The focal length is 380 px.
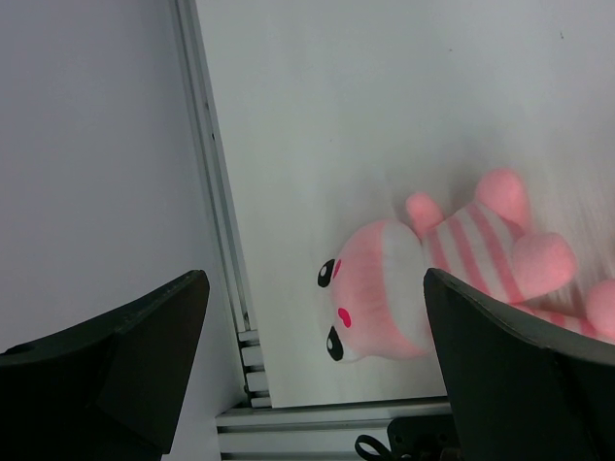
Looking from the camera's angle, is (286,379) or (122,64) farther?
(122,64)

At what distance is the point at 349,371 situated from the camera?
1.233 ft

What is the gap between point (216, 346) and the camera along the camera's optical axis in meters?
0.466

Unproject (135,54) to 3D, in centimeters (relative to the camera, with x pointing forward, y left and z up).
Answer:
(48.2, 21.9, 22.4)

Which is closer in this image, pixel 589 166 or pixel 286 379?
pixel 589 166

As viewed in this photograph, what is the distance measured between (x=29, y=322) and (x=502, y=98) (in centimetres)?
43.9

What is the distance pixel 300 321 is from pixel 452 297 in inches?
11.81

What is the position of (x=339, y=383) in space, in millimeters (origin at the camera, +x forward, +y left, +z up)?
(380, -32, -154)

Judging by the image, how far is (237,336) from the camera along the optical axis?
0.470m

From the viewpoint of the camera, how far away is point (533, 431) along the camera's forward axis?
0.243 ft

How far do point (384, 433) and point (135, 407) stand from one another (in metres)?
0.321

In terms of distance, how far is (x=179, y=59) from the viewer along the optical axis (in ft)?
1.755

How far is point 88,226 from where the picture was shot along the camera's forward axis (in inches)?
14.81

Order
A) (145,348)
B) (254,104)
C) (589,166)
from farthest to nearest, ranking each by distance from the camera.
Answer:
(254,104) → (589,166) → (145,348)

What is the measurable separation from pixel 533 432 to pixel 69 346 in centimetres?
9.4

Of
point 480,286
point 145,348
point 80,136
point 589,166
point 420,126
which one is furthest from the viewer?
point 80,136

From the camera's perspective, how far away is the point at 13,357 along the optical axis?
0.066 metres

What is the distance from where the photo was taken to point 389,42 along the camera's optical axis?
0.368 meters

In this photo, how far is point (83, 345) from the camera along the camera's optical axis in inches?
2.99

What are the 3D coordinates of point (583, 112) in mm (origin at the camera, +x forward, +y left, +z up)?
(292, -217, 93)

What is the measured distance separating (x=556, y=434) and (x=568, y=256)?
0.648 feet

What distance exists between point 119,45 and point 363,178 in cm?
34.8
